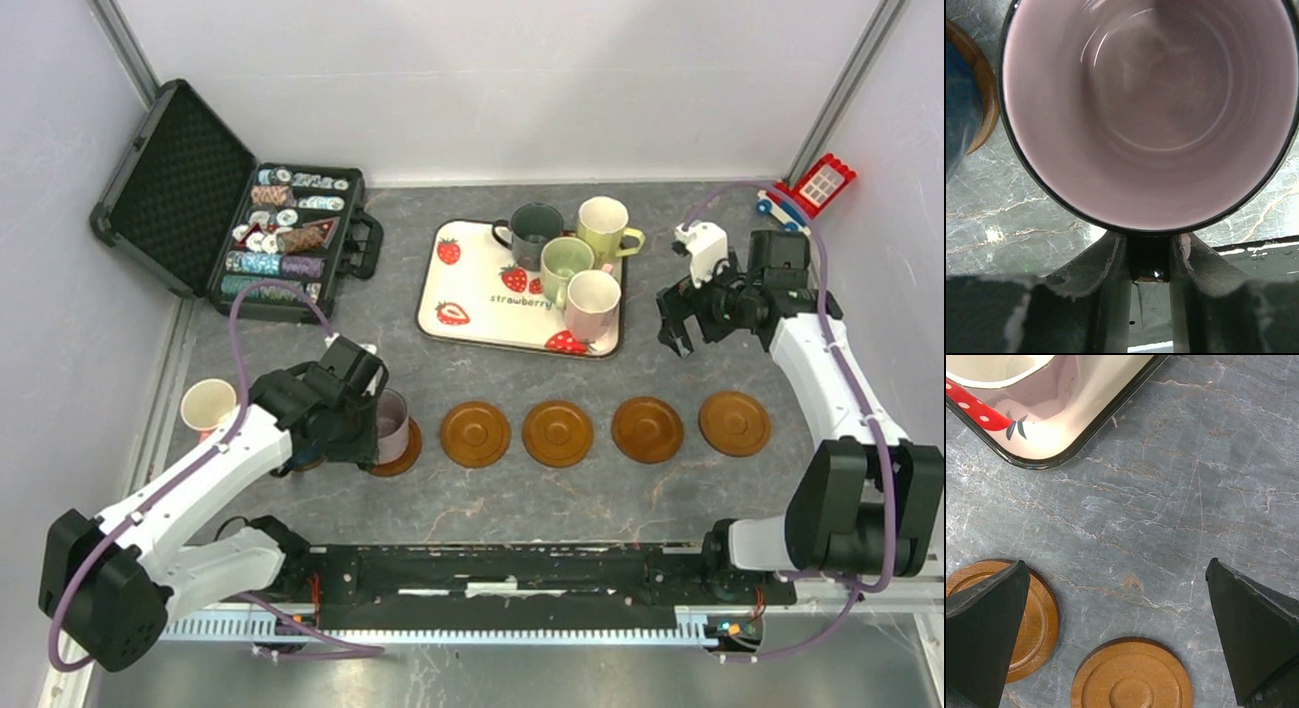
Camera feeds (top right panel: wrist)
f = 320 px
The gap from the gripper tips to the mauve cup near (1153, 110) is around 0.049 meters.
